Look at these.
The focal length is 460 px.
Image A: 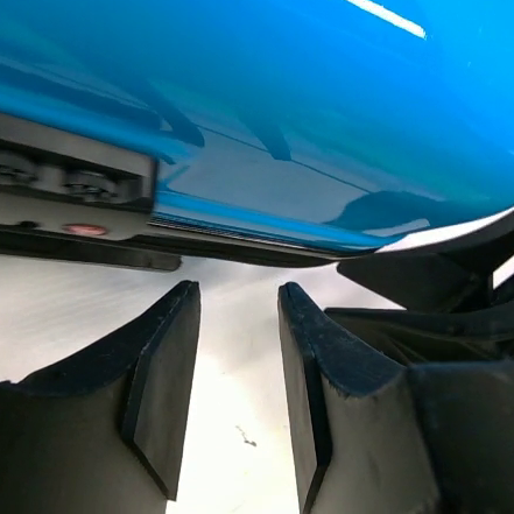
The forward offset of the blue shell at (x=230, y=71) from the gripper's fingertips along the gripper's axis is 1 cm.
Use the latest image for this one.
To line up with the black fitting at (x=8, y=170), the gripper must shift left.
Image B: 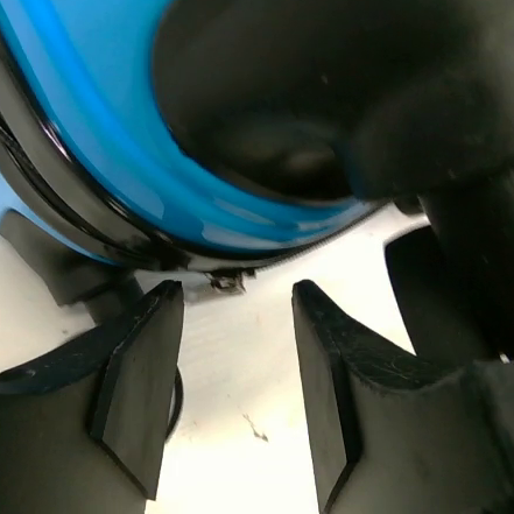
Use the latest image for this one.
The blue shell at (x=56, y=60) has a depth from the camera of 9 cm.
